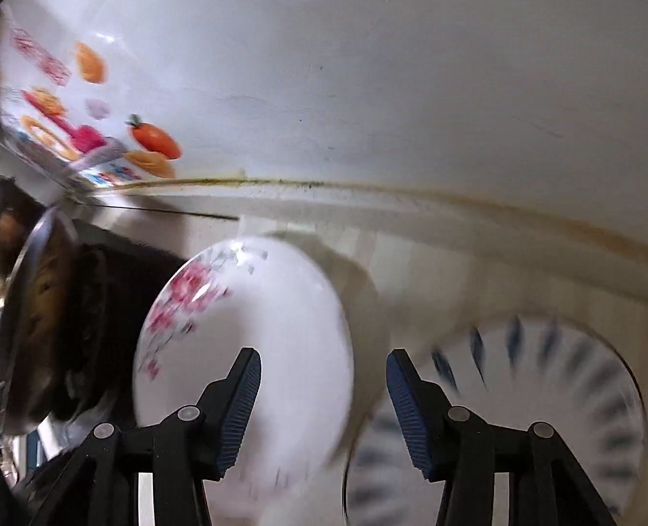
more remote of the pink-flower plate at (265,337) and the blue-leaf plate at (543,409):
the pink-flower plate
viewer distance to the white wall at (373,69):
10.6 centimetres
the point at (378,122)-the point at (412,80) closer to camera:
the point at (412,80)
